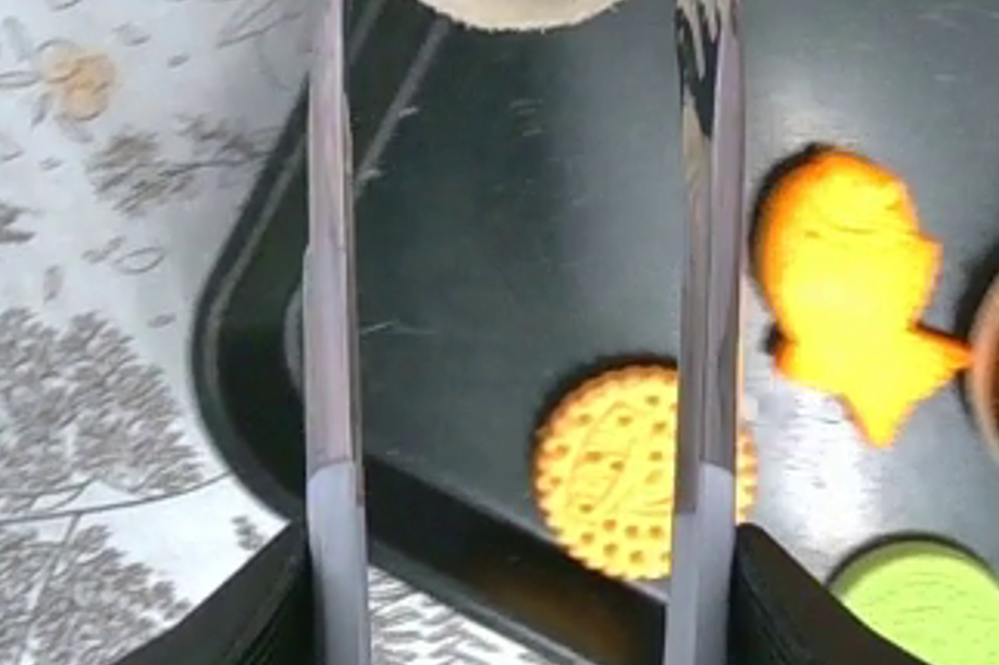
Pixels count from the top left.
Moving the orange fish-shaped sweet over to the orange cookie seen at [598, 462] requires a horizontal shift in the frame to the left.
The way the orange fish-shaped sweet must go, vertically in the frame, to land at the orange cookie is down.
